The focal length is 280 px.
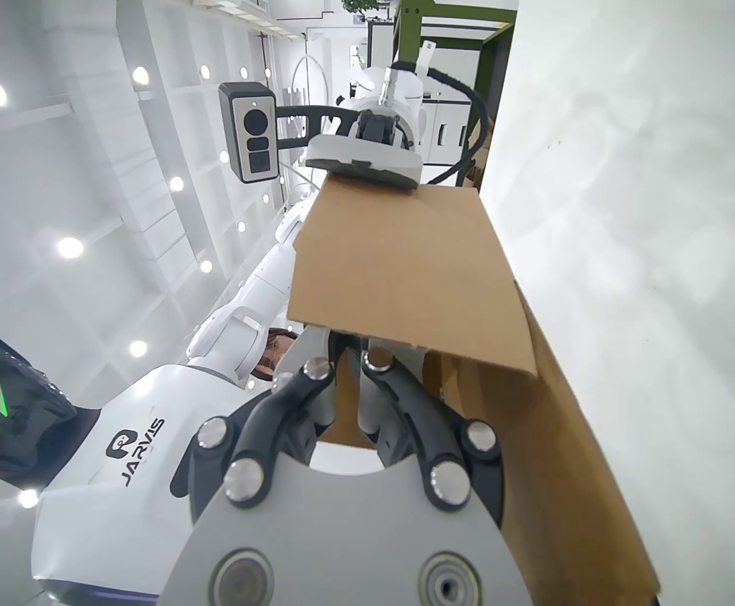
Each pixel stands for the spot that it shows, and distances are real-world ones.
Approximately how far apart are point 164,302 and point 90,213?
1.494 m

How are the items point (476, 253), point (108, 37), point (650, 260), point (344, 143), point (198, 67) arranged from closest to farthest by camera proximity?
point (476, 253)
point (344, 143)
point (650, 260)
point (108, 37)
point (198, 67)

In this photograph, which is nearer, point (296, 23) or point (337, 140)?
point (337, 140)

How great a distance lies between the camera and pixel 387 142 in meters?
0.170

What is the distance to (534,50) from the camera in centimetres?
35.9

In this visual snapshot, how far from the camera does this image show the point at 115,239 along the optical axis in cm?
333.4

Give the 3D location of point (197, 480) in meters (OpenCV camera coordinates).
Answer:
(-0.038, 0.044, 0.057)

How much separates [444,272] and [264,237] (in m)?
6.536

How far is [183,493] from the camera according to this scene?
0.270 metres

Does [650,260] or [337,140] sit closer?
[337,140]

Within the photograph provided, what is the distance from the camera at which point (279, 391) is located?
0.248 ft

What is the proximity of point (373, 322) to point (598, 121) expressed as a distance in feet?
1.146

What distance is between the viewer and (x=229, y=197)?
501.0cm

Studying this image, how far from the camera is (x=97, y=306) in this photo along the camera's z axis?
3178 millimetres

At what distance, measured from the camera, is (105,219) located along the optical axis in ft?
10.511

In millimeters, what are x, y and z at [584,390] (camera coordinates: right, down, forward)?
(246, 121, 296)

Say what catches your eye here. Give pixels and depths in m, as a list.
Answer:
- carton [396,269]: 0.092 m

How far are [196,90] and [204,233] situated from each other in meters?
2.176
